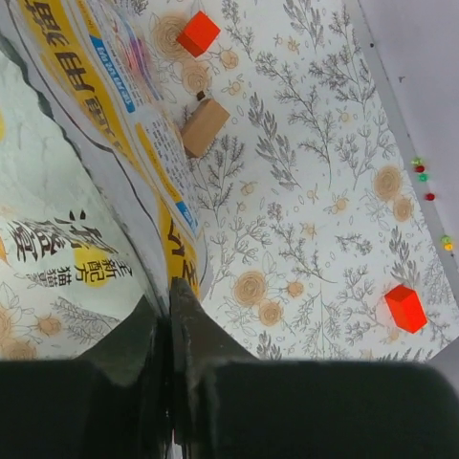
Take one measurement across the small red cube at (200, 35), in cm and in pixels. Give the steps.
True span ≈ 2.6 cm
Edge pixels: (187, 24), (210, 44)
Span in the image = √((210 - 187)² + (44 - 24)²) = 30 px
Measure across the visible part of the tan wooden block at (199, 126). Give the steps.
True span ≈ 2.8 cm
Edge pixels: (189, 119), (214, 136)
Span in the image = √((214 - 189)² + (136 - 119)²) = 30 px
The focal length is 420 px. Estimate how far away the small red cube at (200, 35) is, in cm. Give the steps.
Distance = focal length × true span / span in the image = 420 × 2.6 / 30 = 36.4 cm
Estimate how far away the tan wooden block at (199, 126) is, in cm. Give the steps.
Distance = focal length × true span / span in the image = 420 × 2.8 / 30 = 39.2 cm
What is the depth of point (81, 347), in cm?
40.5
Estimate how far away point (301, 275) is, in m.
0.462
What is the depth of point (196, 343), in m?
0.086
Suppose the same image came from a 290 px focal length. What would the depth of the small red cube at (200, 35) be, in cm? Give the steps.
Distance = focal length × true span / span in the image = 290 × 2.6 / 30 = 25.1 cm
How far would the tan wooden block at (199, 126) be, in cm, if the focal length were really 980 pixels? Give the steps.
Distance = focal length × true span / span in the image = 980 × 2.8 / 30 = 91.5 cm
